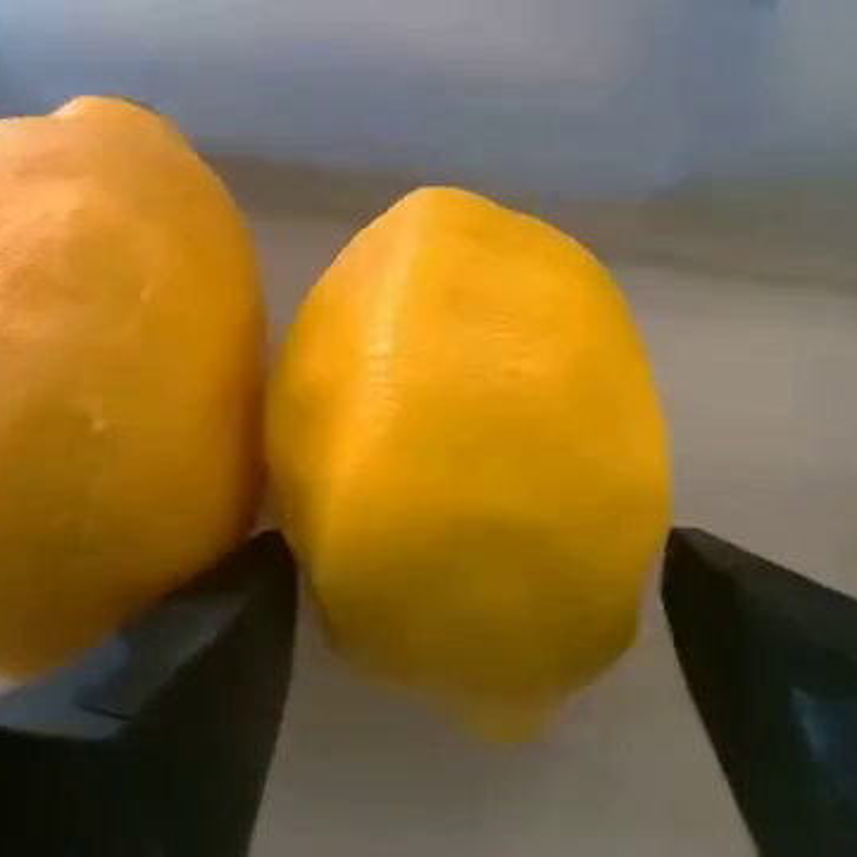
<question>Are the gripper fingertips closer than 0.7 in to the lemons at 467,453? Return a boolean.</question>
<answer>False</answer>
